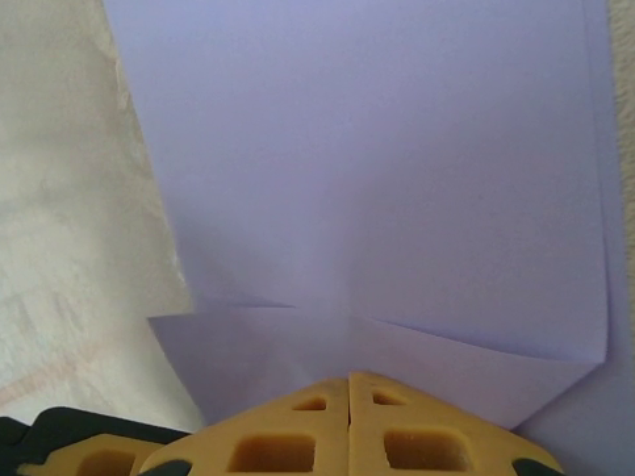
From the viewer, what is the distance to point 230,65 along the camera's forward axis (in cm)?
9.1

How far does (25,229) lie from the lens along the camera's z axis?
0.232 m

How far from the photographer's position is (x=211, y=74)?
9.6 centimetres

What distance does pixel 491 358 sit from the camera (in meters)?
0.070

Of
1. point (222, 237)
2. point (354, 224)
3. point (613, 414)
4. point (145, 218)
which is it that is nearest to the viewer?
point (613, 414)

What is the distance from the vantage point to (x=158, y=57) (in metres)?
0.107

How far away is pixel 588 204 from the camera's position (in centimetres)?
5.4

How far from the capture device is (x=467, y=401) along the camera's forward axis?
7.6cm

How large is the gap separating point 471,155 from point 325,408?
0.143 feet

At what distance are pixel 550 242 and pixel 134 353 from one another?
0.502 feet

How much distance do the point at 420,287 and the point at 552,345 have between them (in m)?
0.020

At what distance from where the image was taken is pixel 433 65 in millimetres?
62

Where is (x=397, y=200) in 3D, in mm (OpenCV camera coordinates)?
(11, -5, 73)

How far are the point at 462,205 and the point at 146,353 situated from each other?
133mm

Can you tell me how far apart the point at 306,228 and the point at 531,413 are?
45 mm

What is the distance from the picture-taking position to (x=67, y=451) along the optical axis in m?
0.111

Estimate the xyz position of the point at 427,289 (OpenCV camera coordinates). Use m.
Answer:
(0.016, 0.007, 0.074)

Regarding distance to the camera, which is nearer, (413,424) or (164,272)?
(413,424)

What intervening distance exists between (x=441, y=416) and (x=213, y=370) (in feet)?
0.234

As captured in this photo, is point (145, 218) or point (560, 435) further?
point (145, 218)

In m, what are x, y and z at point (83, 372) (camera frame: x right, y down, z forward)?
(-0.103, 0.059, 0.237)

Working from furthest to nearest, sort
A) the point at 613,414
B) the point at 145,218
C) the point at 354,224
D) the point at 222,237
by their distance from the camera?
the point at 145,218 → the point at 222,237 → the point at 354,224 → the point at 613,414
